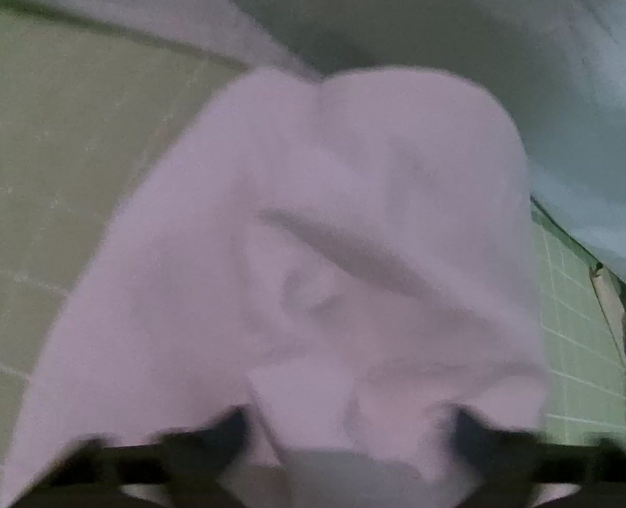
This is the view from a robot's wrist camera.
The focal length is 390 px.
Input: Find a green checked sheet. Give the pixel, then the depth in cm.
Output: (42, 163), 22 cm
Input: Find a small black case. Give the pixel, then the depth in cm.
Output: small black case not found
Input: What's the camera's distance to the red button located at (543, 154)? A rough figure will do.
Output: not in this picture
